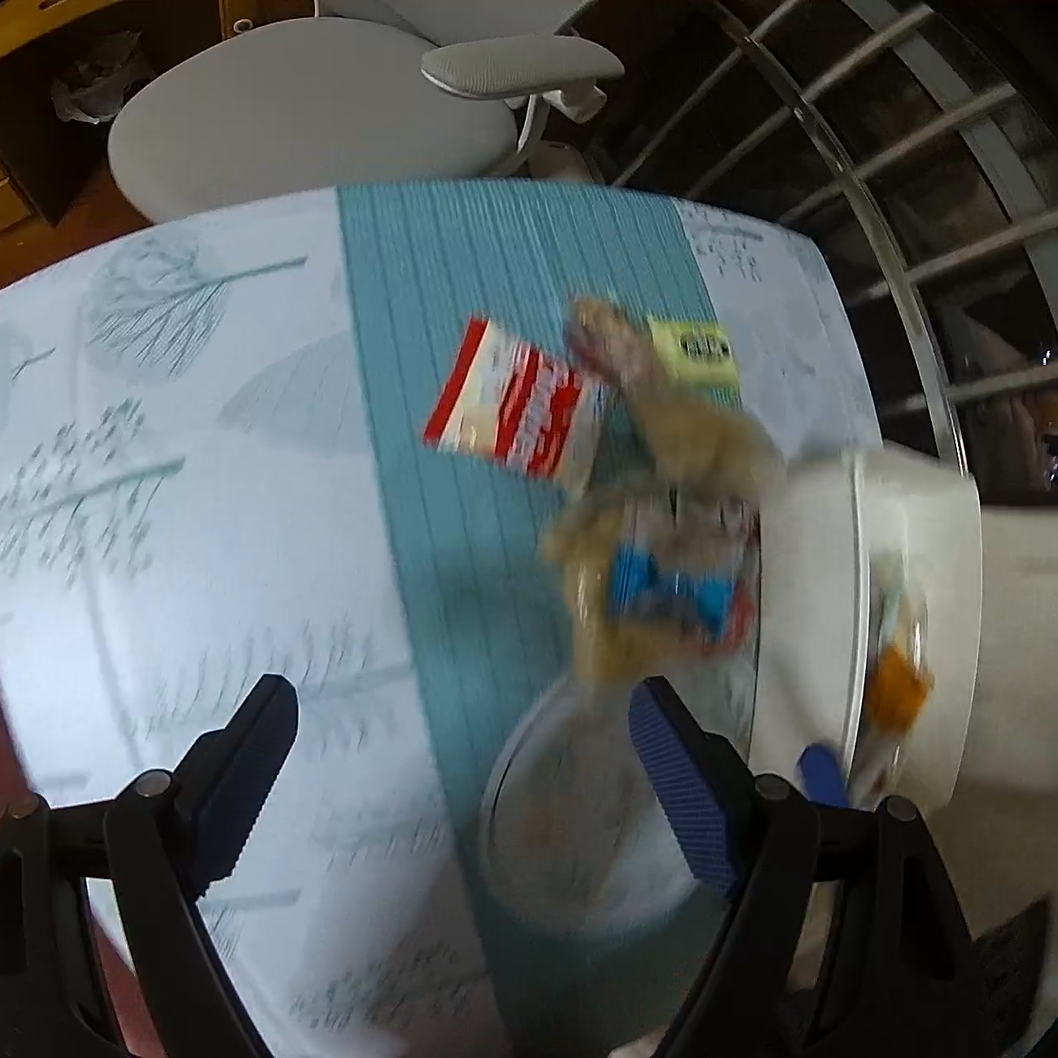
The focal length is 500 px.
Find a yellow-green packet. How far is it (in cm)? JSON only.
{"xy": [692, 353], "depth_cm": 25.6}
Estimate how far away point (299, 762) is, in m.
0.22
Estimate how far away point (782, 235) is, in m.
0.31
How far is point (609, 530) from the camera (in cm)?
22.6
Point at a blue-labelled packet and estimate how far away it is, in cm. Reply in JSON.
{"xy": [673, 589], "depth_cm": 22.3}
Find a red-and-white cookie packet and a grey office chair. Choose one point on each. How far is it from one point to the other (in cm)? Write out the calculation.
Red-and-white cookie packet: pixel (513, 408), depth ≈ 24.2 cm
Grey office chair: pixel (315, 134), depth ≈ 40.5 cm
Difference in the image plane ≈ 44.4 cm
Depth difference = 40.5 - 24.2 = 16.3 cm
Straight-line distance = sqrt(difference in the image plane^2 + depth difference^2) = sqrt(44.4^2 + 16.3^2) = 47.3 cm
